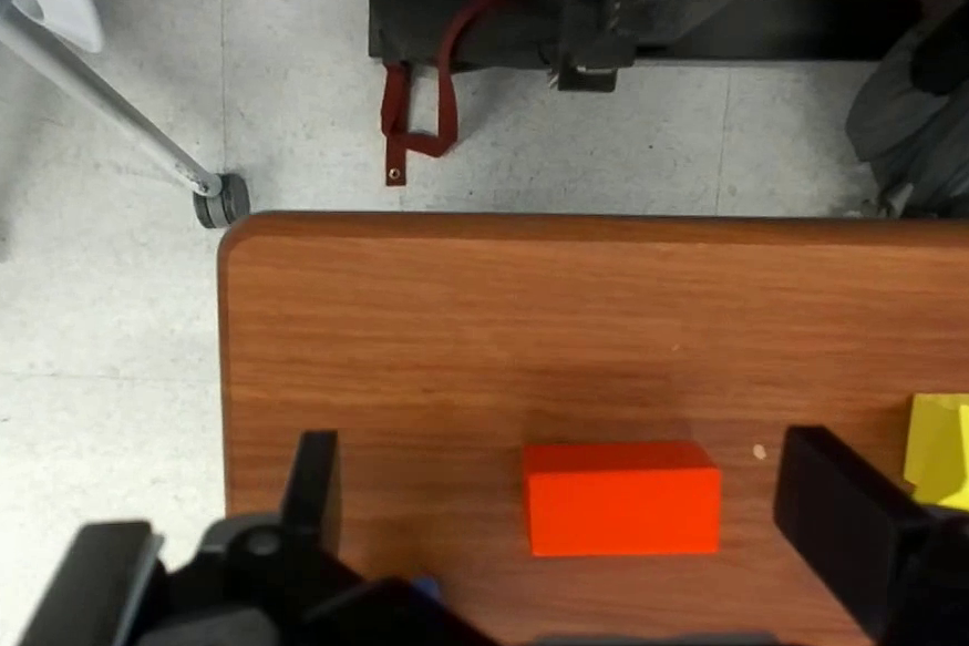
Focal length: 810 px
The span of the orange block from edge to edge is 3.6 cm.
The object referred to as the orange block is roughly 6.1 cm long.
